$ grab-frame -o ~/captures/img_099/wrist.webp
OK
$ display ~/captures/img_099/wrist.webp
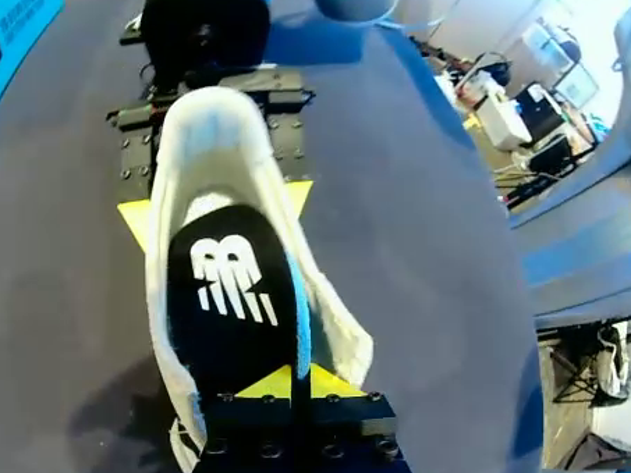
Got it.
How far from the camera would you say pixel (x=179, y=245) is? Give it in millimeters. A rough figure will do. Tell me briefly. I'd estimate 128 mm.
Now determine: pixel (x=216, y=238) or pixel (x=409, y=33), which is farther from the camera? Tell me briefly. The farther one is pixel (x=409, y=33).
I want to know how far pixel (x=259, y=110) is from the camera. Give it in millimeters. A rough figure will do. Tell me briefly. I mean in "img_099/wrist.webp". 169 mm.
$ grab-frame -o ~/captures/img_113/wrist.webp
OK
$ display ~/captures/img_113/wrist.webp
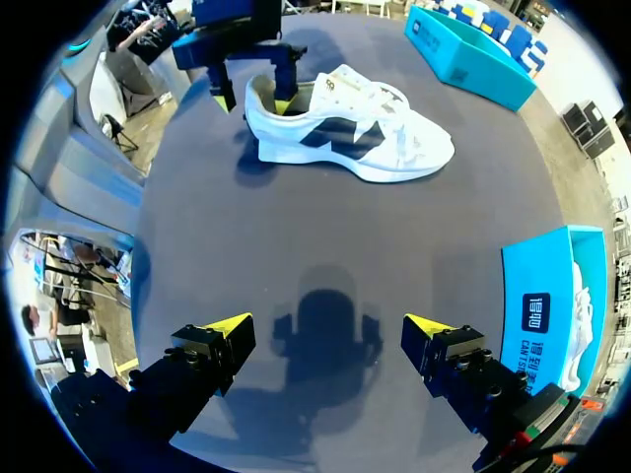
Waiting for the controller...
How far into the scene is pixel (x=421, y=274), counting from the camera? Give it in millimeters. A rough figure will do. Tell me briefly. Approximately 249 mm.
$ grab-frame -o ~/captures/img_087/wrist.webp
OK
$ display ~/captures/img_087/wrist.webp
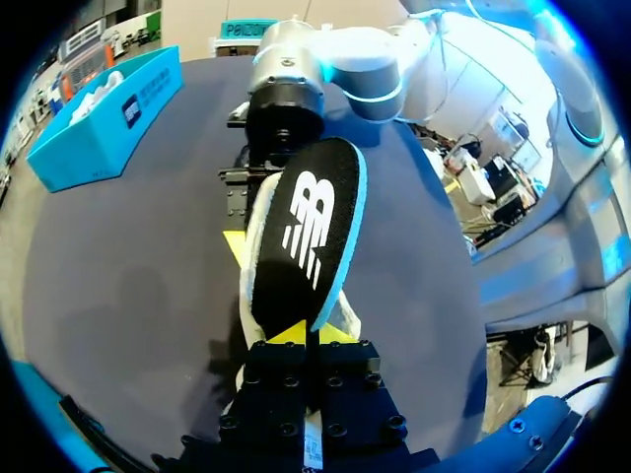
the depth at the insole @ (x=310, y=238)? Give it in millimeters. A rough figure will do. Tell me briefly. Roughly 109 mm.
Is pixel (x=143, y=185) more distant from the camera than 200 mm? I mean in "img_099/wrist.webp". No.
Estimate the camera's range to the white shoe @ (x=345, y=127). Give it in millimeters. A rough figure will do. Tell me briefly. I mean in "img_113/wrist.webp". Approximately 208 mm.
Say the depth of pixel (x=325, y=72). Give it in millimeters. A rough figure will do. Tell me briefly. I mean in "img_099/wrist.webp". Somewhere near 316 mm.
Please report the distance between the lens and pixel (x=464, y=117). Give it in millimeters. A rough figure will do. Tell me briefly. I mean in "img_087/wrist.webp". Approximately 1682 mm.
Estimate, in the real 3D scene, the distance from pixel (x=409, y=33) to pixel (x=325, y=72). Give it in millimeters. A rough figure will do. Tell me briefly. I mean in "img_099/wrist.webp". ~2317 mm
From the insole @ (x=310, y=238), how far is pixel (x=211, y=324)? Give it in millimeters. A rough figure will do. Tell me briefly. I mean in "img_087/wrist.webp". Roughly 164 mm in a straight line.
